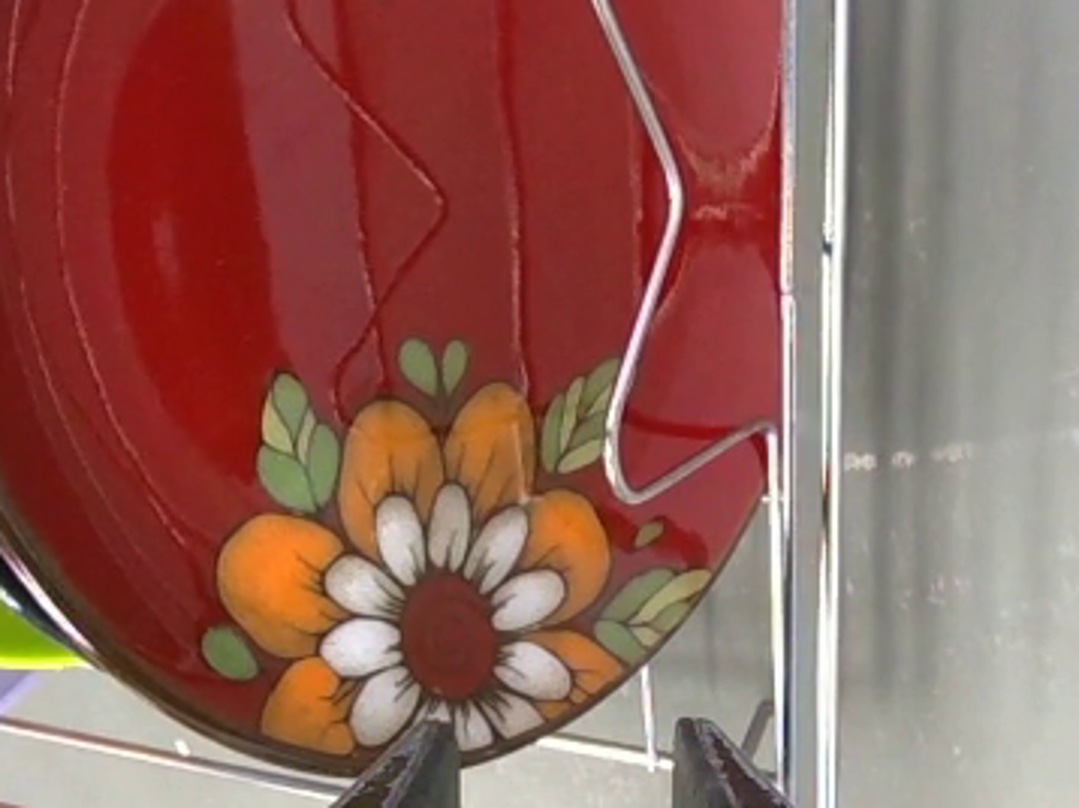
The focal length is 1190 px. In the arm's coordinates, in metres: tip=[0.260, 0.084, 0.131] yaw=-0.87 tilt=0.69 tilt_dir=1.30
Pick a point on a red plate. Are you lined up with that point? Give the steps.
Red plate: at (275, 209)
Where the gripper would land if lowered vertically: (810, 519)
Offset right in the image ≈ -0.047 m
Offset up in the image ≈ 0.064 m
Image right, in the arm's axes = (cos(yaw), sin(yaw)) = (cos(-0.87), sin(-0.87)) = (0.645, -0.764)
Image up, in the arm's axes = (-sin(yaw), cos(yaw)) = (0.764, 0.645)
Move = offset right × image right + offset up × image up = -0.047 × (0.645, -0.764) + 0.064 × (0.764, 0.645) = (0.019, 0.077) m
Target = tip + move = (0.260, 0.084) + (0.019, 0.077) = (0.279, 0.161) m
Distance to move = √(0.019² + 0.077²) = 0.079 m
Lined up (within 0.02 m)? 0.079 ≥ 0.02, so no
